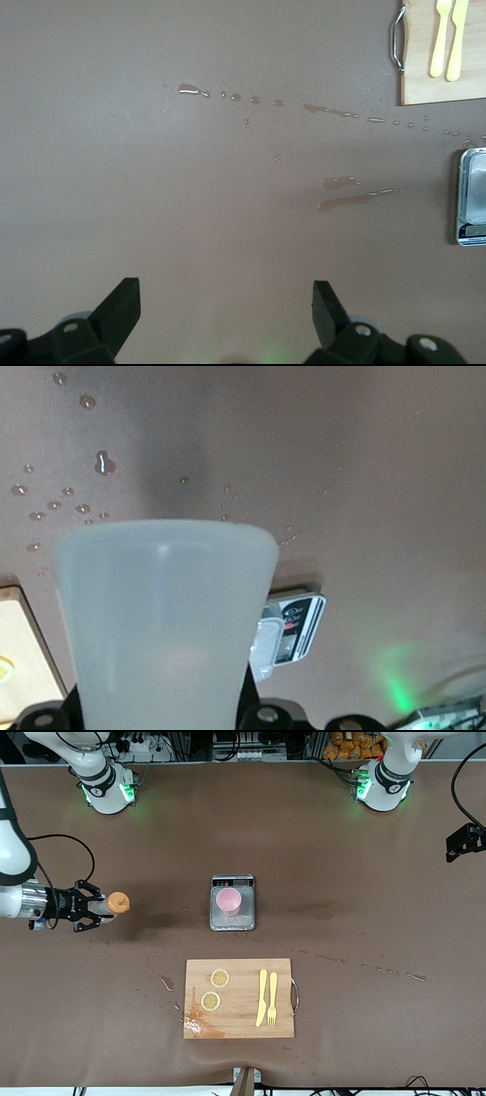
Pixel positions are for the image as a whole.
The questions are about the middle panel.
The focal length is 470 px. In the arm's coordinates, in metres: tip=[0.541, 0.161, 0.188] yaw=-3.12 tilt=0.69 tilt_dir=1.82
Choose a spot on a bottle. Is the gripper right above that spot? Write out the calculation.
Bottle: pixel (166, 635)
Spot straight below the gripper: (124, 387)
Error right in the image: about 0.000 m
Error up in the image: about 0.041 m, after correcting for the viewing angle (in raw pixels, the point is below the landing spot)
Image right, in the arm's axes = (cos(yaw), sin(yaw)) = (cos(-3.12), sin(-3.12)) = (-1.000, -0.022)
Image up, in the arm's axes = (-sin(yaw), cos(yaw)) = (0.022, -1.000)
Move = error right * image right + error up * image up = 0.000 * (-1.000, -0.022) + 0.041 * (0.022, -1.000) = (0.001, -0.041) m
Goal = tip + move = (0.541, 0.161) + (0.001, -0.041) = (0.542, 0.120) m
Distance to move = sqrt(0.001^2 + (-0.041)^2) = 0.041 m
Lined up (within 0.02 m)? 0.041 >= 0.02, so no
